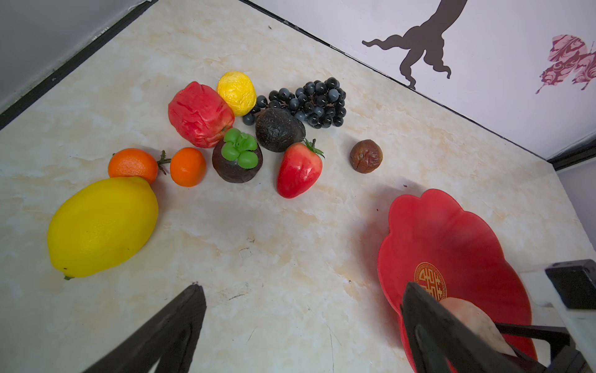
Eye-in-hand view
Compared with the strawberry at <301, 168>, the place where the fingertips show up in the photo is lower.
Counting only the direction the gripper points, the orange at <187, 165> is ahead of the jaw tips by 15 centimeters.
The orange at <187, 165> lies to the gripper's left.
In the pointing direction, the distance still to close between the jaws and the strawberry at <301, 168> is 19 centimeters.
